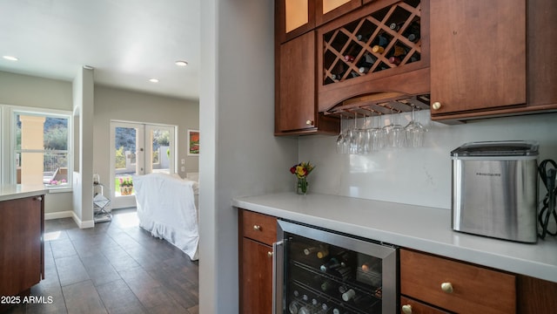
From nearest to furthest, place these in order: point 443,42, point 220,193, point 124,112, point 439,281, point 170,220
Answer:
point 439,281
point 443,42
point 220,193
point 170,220
point 124,112

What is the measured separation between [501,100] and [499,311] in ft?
2.38

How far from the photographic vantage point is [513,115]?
1.14m

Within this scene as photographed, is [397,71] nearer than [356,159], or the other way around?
[397,71]

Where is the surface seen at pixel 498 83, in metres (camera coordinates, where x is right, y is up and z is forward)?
(0.83, 0.28, 0.99)

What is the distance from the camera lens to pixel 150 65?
420cm

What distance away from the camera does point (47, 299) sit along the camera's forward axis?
2.18m

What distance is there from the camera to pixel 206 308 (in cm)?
170

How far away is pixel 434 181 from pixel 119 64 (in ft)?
15.1

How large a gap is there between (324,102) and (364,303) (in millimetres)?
1085

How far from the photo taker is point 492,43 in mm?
1001

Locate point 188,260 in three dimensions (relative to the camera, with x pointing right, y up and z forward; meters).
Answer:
(-1.02, -1.17, 2.98)

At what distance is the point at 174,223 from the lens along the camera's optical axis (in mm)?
3383

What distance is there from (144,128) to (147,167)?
92cm

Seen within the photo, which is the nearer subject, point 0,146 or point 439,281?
point 439,281

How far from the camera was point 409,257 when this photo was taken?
947 mm

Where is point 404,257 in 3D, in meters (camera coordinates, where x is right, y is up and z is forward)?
(0.46, -0.37, 0.96)

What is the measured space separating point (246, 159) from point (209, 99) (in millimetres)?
451

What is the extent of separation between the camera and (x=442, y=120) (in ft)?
3.94

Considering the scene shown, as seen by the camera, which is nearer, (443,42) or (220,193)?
(443,42)

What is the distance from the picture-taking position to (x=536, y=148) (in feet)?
2.89

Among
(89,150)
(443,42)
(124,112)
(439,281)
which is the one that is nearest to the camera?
(439,281)

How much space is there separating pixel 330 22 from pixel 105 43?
317 centimetres
